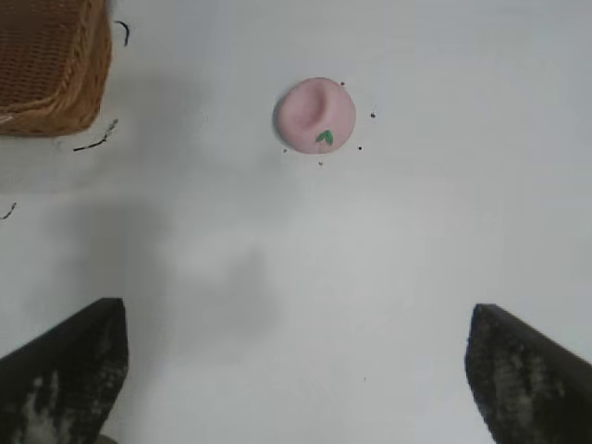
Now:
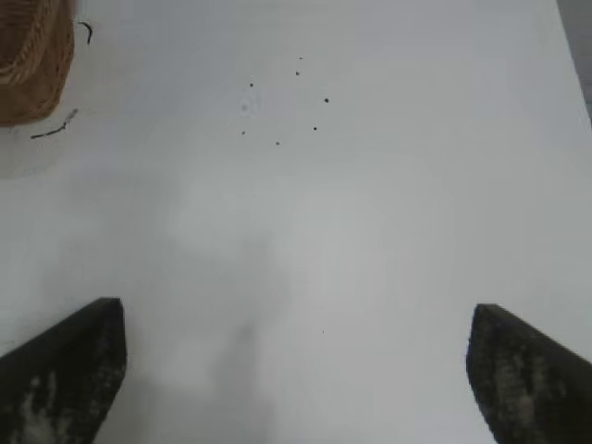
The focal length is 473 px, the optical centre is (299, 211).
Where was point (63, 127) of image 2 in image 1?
[104, 139]
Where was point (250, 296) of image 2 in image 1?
[288, 329]
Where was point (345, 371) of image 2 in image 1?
[379, 411]
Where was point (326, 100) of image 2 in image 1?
[372, 115]
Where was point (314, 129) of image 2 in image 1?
[358, 148]
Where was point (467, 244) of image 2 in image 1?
[510, 285]
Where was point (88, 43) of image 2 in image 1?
[125, 45]
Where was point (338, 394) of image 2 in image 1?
[371, 434]
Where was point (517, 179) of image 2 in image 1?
[569, 214]
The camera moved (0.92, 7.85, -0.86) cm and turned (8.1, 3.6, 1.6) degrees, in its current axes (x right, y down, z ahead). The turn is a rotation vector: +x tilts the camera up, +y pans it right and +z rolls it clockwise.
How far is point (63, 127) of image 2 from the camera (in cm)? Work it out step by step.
Same point in image 1: (104, 139)
Lens distortion: small
With the camera's turn undone = (104, 139) rotated by (-8.1, -3.6, -1.6) degrees = (70, 211)
Disparity in y = 211 − 127 = 84 px
Pixels from centre = 211 − 211 = 0 px
Depth = (focal length × move down − pixels from centre × move ahead) / disparity = (473 × 7.85 − 0 × (-0.86)) / 84 = (3713.05 − 0) / 84 = 3713.05 / 84 = 44.2 cm
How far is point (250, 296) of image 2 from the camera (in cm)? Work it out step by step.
Same point in image 1: (288, 329)
Lens distortion: small
With the camera's turn undone = (288, 329) rotated by (-8.1, -3.6, -1.6) degrees = (261, 404)
Disparity in y = 404 − 296 = 108 px
Pixels from centre = 404 − 211 = 193 px
Depth = (focal length × move down − pixels from centre × move ahead) / disparity = (473 × 7.85 − 193 × (-0.86)) / 108 = (3713.05 − (-165.98)) / 108 = 3879.03 / 108 = 35.9 cm
